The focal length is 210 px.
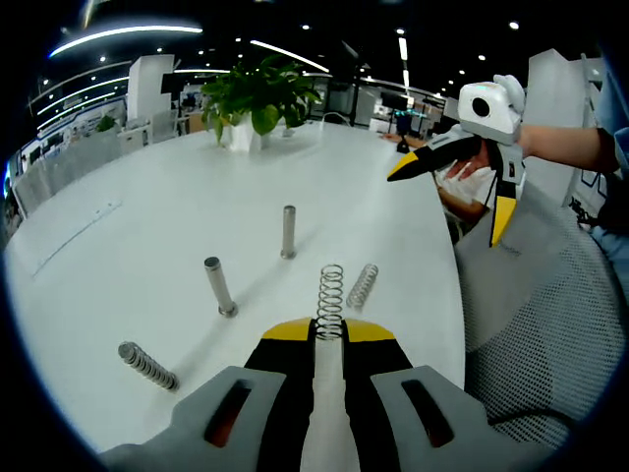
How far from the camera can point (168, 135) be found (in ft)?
6.941

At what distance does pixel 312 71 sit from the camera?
4.697 m

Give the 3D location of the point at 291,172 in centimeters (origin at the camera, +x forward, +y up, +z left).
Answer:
(44.5, 12.5, 7.0)

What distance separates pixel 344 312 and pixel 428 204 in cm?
33.9

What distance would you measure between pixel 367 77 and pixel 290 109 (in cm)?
585.5

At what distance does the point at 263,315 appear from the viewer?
0.524 ft

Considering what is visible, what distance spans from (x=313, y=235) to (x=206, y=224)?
14.6 centimetres

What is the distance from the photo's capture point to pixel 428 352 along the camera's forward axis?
5.51 inches

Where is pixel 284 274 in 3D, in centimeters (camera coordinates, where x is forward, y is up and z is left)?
(20.2, -4.6, 3.9)

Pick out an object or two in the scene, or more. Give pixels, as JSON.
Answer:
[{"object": "coiled wire spring", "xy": [331, 290]}]

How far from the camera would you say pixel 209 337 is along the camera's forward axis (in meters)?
0.131

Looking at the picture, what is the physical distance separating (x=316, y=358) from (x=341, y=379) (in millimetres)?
25

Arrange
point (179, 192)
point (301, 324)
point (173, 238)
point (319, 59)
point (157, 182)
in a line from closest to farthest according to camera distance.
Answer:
point (301, 324) < point (173, 238) < point (179, 192) < point (157, 182) < point (319, 59)

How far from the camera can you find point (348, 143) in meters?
0.874

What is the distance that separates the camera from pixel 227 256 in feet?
0.689

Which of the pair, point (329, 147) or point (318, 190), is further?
point (329, 147)

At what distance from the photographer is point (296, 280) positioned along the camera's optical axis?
198mm

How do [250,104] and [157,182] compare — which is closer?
[157,182]
